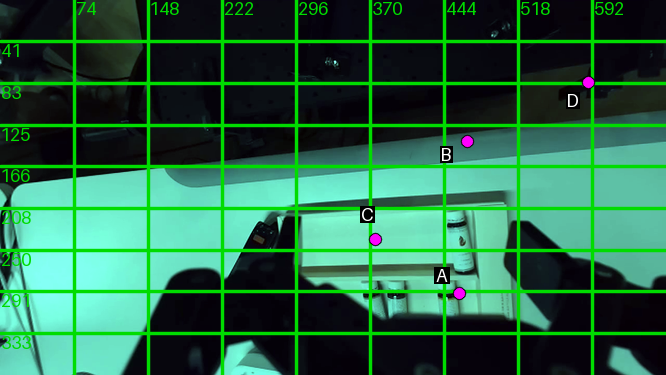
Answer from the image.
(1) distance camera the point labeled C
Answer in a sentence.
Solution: The image puts the point labeled C at a depth of 51.0 cm.
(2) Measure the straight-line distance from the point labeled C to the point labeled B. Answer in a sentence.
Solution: Measured in 3D, the distance from the point labeled C to the point labeled B is 17.2 cm.
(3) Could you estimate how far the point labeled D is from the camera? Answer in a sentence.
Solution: The camera's distance to the point labeled D comes out to 46.0 cm.
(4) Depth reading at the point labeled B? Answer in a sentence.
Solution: The point labeled B sits 47.4 cm from the camera.
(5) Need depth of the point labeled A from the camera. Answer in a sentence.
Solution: The camera is separated from the point labeled A by 48.9 cm.
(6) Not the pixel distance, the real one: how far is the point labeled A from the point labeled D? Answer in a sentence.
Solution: The point labeled A and the point labeled D are 30.1 cm apart.
